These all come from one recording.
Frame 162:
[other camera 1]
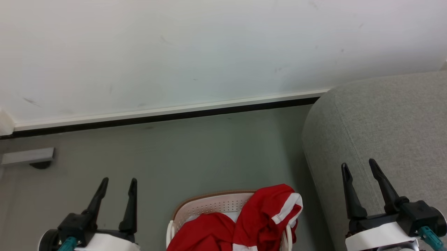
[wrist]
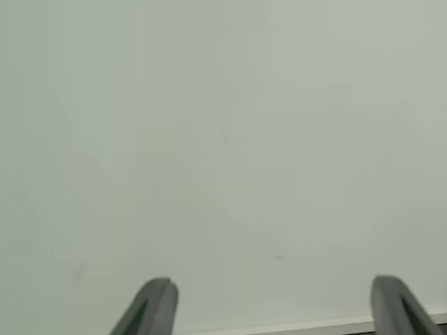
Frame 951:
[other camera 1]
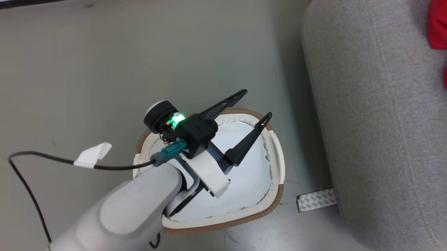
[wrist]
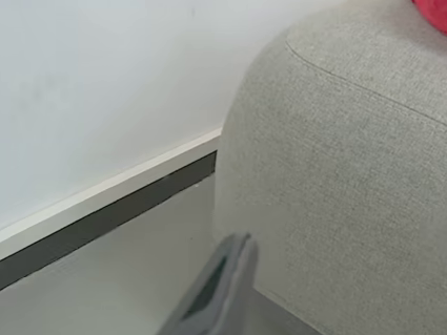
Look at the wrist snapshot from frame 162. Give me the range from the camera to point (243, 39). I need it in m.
0.58
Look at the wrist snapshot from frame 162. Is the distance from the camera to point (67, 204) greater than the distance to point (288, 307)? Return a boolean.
False
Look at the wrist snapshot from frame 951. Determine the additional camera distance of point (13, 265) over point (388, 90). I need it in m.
0.26
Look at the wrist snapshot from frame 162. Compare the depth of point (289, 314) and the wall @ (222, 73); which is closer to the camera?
wall @ (222, 73)
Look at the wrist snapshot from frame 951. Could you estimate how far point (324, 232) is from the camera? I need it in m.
0.38
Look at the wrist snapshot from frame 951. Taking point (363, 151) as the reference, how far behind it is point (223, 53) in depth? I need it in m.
0.37
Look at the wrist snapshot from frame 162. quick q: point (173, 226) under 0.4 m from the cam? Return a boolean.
False
